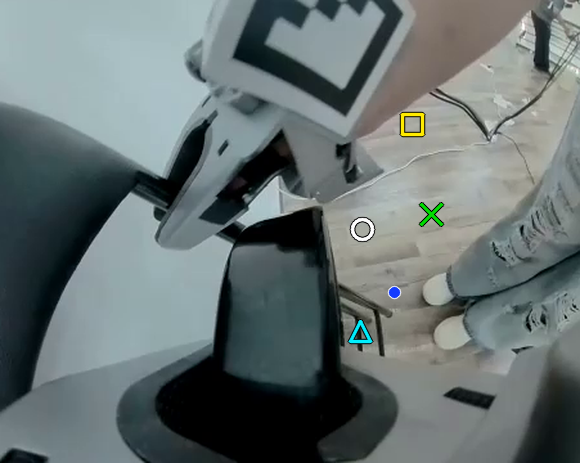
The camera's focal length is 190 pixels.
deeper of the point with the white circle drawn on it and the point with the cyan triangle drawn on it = the point with the white circle drawn on it
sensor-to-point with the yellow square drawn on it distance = 120 centimeters
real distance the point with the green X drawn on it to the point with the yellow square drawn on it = 78 centimeters
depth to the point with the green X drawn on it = 84 centimeters
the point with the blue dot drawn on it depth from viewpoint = 71 centimeters
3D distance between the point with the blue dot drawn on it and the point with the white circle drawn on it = 31 centimeters
